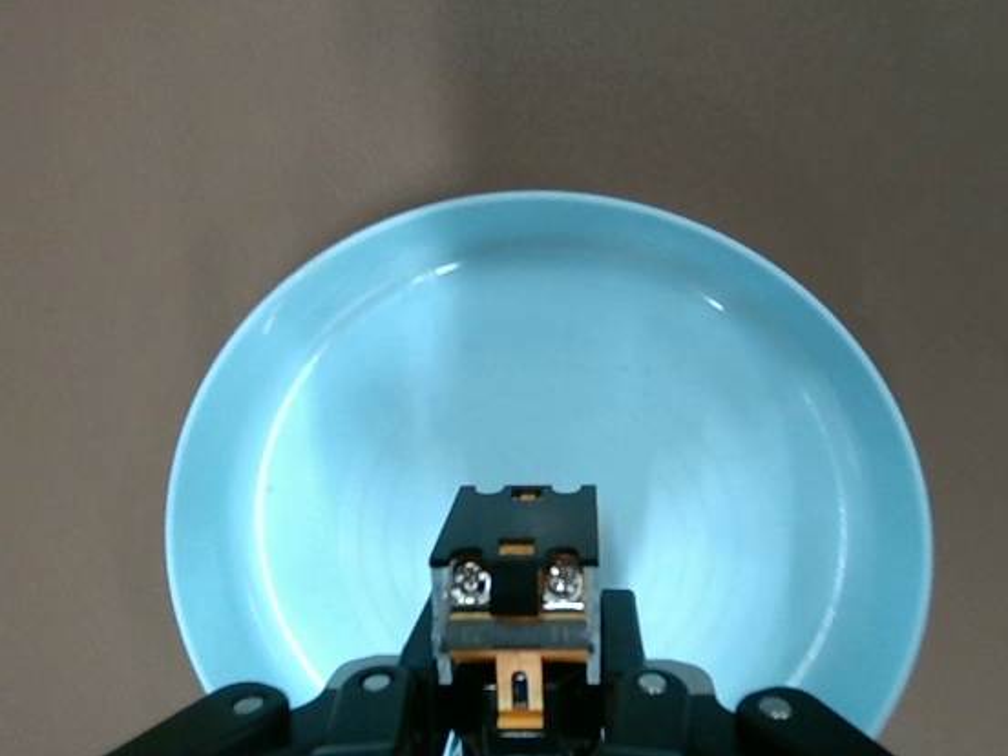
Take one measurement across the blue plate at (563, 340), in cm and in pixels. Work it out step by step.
True span ≈ 17.2 cm
Edge pixels: (182, 434), (919, 472)
Span in the image = sqrt((919 - 182)^2 + (472 - 434)^2) = 738 px
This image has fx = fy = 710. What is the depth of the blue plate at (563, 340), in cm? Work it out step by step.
Distance from the camera = focal length * true span / span in the image = 710 * 17.2 / 738 = 16.5 cm
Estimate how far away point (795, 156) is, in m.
0.164
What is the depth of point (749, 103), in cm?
16.2
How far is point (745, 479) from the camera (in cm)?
17.7
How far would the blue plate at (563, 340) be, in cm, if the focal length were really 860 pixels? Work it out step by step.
Distance from the camera = focal length * true span / span in the image = 860 * 17.2 / 738 = 20.0 cm
